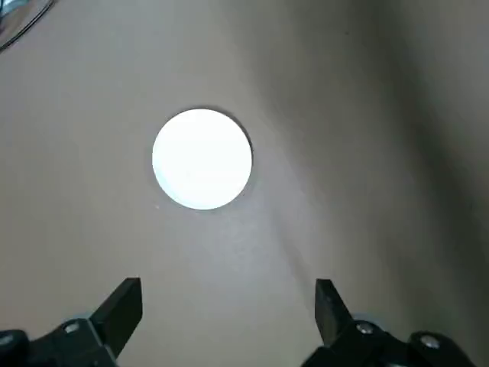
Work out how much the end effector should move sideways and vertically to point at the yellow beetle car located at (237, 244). The camera can't see the yellow beetle car from here.
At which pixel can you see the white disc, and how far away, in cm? (202, 158), 56.0 cm
